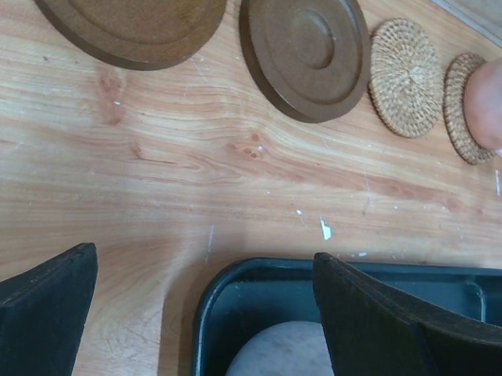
How far does the hand have to reach forward to get level with the tan woven coaster at 405,84?
1: 7.5 in
2: 17.3 in
3: 11.4 in
1: 7.5 in
Relative to the gripper, how far over to the left or right is the tan woven coaster at 405,84?
1: right: 6.3 in
2: left: 6.3 in
1: right: 6.3 in
